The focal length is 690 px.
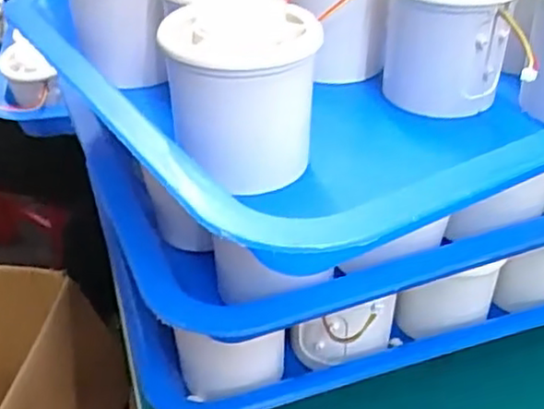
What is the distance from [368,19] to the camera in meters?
0.315

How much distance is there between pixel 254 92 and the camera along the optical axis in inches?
9.32

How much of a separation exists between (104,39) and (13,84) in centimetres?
22.6

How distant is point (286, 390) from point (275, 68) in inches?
5.98

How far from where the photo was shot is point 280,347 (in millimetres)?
337

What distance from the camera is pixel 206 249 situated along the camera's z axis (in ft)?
1.079

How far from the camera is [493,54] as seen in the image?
0.964 feet

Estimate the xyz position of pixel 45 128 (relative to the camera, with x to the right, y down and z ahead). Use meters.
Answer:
(-0.172, -0.057, 0.528)

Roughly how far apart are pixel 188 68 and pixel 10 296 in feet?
2.514

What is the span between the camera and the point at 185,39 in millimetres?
238

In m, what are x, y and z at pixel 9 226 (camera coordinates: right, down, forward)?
(-0.585, 0.049, 1.557)

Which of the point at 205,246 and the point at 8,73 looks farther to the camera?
the point at 8,73

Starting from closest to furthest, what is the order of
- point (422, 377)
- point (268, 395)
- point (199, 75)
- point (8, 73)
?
point (199, 75)
point (268, 395)
point (422, 377)
point (8, 73)

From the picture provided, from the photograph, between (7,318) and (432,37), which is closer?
(432,37)

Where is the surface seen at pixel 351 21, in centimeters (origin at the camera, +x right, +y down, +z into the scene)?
(3.7, -8.4, 31.8)

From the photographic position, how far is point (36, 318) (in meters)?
0.921

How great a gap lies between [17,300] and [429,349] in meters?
0.710

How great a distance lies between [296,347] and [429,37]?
161mm

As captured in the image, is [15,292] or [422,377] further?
[15,292]

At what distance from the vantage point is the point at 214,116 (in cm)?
25.3

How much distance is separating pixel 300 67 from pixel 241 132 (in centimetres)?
3.7

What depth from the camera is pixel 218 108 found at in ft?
0.813

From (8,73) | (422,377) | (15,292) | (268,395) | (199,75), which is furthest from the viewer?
(15,292)
